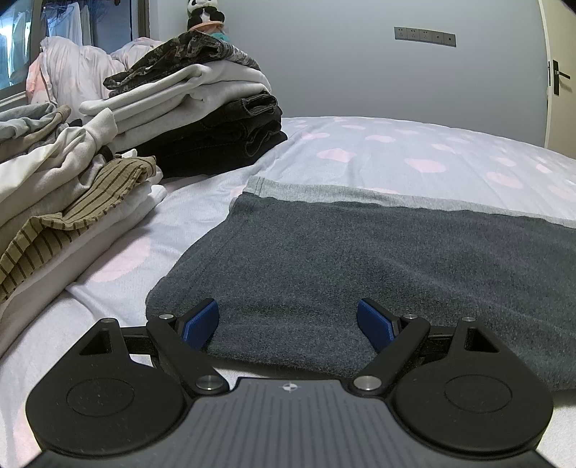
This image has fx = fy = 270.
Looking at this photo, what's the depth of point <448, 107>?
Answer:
54.0 in
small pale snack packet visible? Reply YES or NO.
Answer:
NO
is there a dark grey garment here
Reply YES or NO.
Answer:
YES
